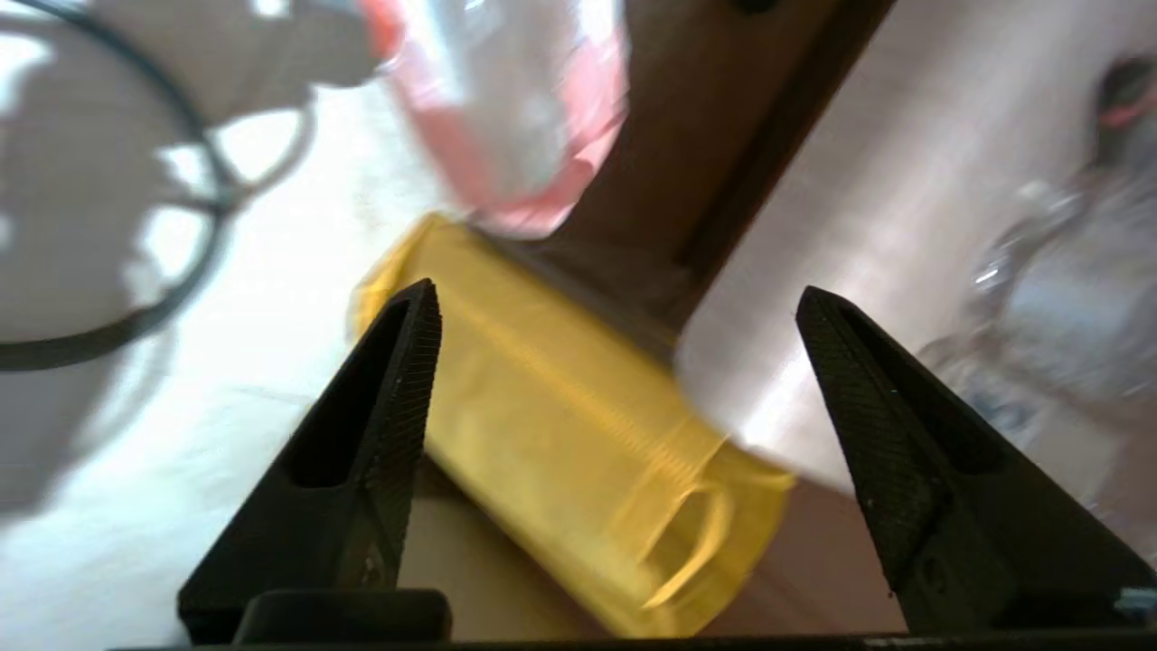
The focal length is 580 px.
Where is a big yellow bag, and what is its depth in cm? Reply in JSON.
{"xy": [560, 425], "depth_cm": 37.1}
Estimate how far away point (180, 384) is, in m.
0.49
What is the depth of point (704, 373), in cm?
30.2
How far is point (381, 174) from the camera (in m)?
0.51
